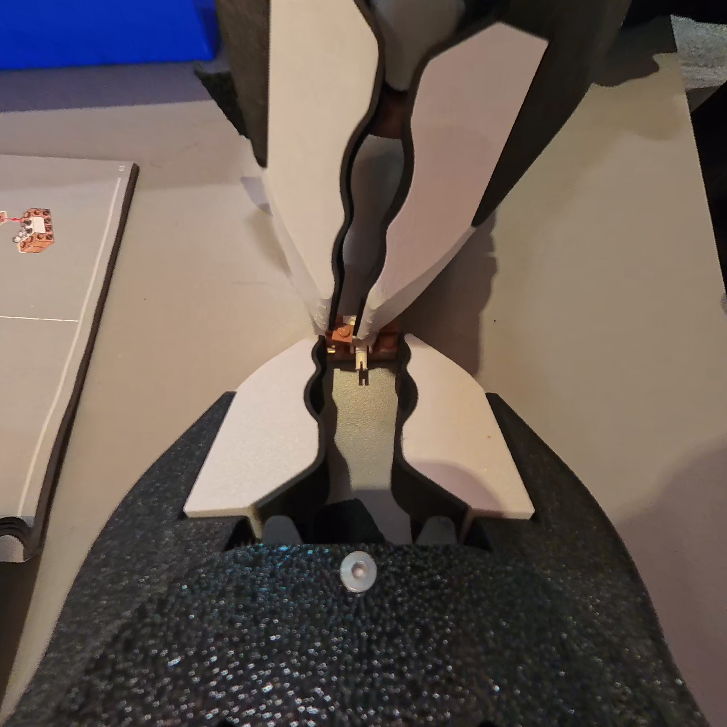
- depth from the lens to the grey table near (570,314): 0.157 meters.
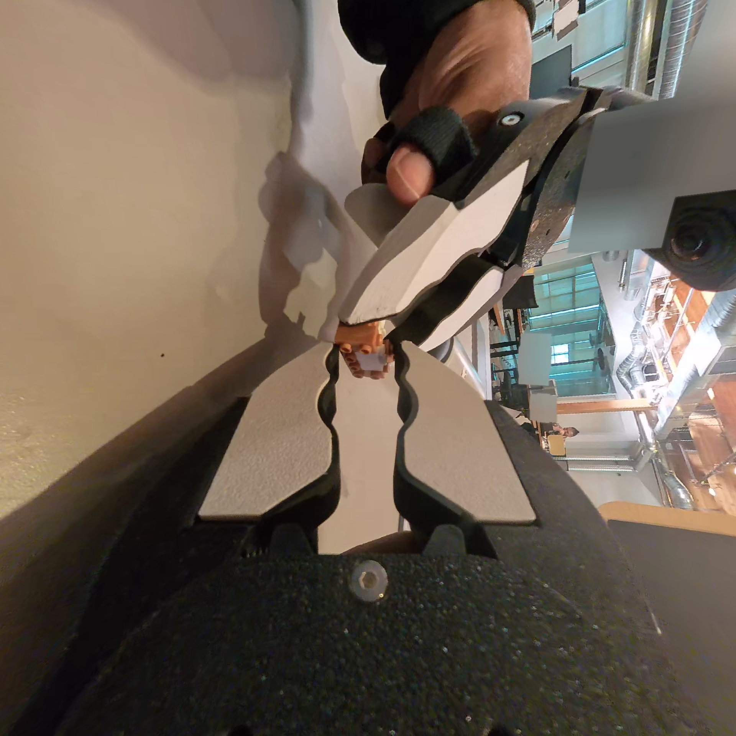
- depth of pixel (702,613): 0.390 meters.
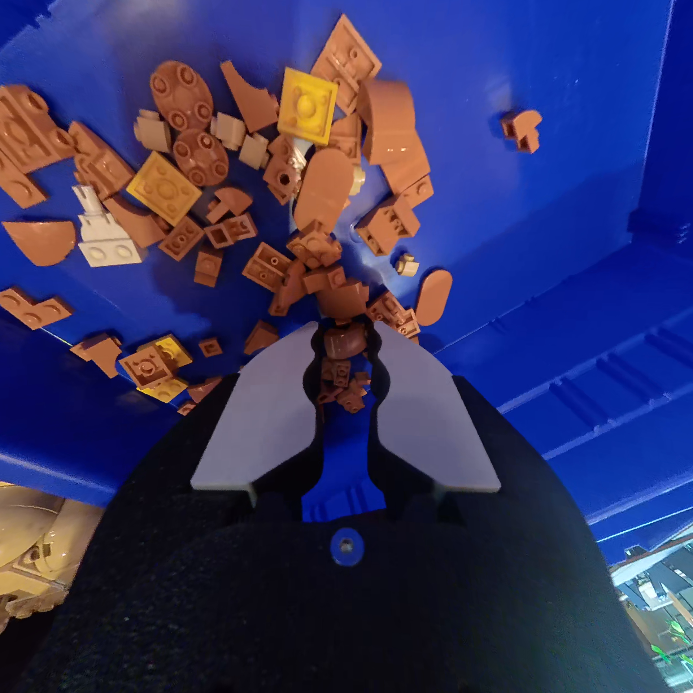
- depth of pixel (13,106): 0.077 meters.
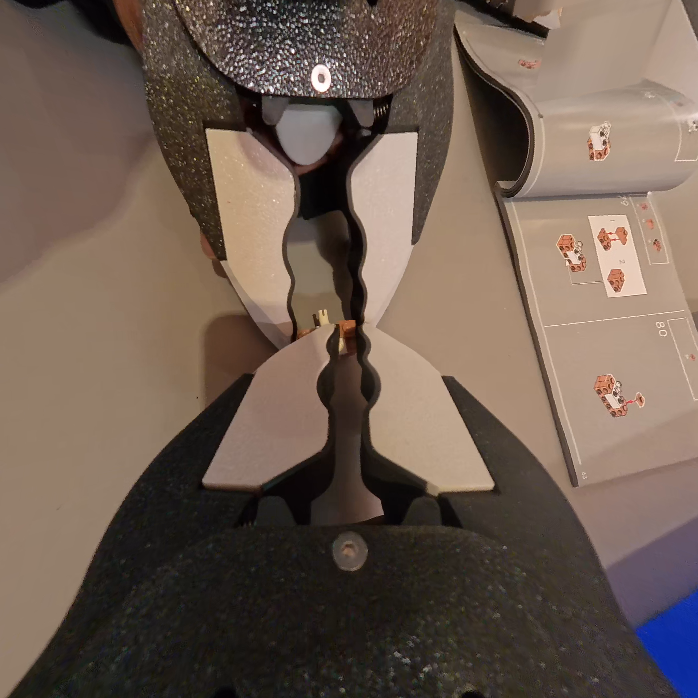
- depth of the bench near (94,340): 0.144 meters.
